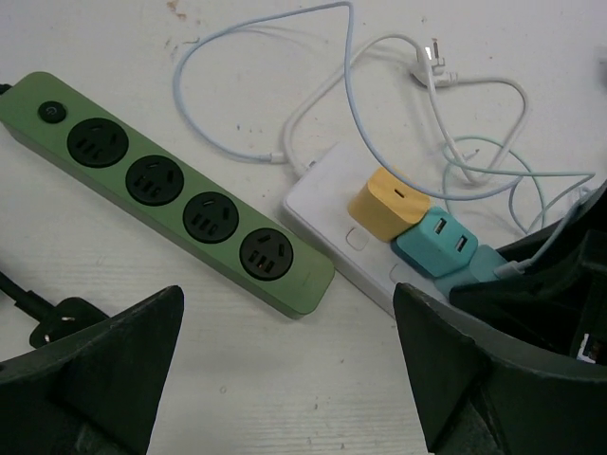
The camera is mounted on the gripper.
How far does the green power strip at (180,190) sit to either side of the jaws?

0.077 metres to the left

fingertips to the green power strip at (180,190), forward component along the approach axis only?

about 0.103 metres

